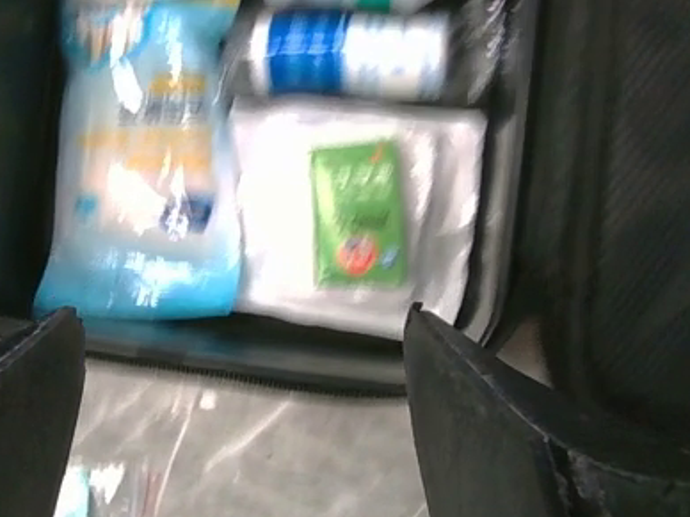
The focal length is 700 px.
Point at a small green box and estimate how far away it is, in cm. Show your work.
Location: (358, 198)
Opposite edges: (356, 145), (361, 285)
Size in the image = sqrt((361 - 356)^2 + (285 - 145)^2) = 140 px
True size ≈ 5.6 cm
Distance = focal length * true size / size in the image = 700 * 5.6 / 140 = 28.0 cm
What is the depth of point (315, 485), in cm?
32.3
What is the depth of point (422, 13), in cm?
28.9
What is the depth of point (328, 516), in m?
0.321
